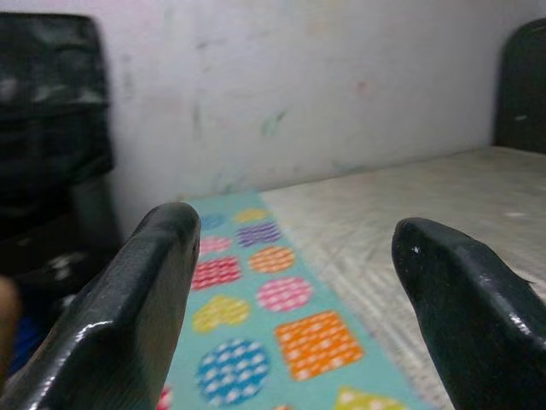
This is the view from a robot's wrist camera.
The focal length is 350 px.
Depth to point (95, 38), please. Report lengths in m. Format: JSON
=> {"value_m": 1.173}
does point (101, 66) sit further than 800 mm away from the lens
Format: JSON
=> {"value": true}
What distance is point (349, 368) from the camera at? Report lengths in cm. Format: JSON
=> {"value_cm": 56.2}
